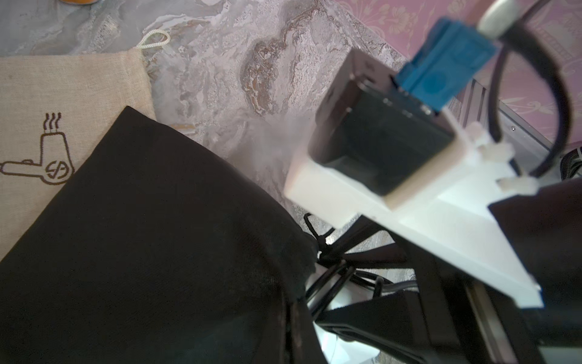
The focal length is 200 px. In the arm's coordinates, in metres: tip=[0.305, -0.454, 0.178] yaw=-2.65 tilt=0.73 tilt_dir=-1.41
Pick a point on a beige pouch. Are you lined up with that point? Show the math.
Beige pouch: pixel (65, 96)
Where the gripper would land if lowered straight down: (251, 252)
Gap right in the picture ≈ -0.204 m
Gap up in the picture ≈ 0.157 m
Picture right, in the arm's axes = (cos(yaw), sin(yaw)) = (cos(-2.65), sin(-2.65)) = (-0.882, -0.472)
Picture up, in the arm's axes = (-sin(yaw), cos(yaw)) = (0.472, -0.882)
Move = gap right × picture right + gap up × picture up = -0.204 × (-0.882, -0.472) + 0.157 × (0.472, -0.882) = (0.254, -0.042) m
Target = tip + move = (0.305, -0.454) + (0.254, -0.042) = (0.559, -0.496) m
Length of the move = √(0.254² + (-0.042)²) = 0.257 m
Lined up (within 0.02 m)? 0.257 ≥ 0.02, so no
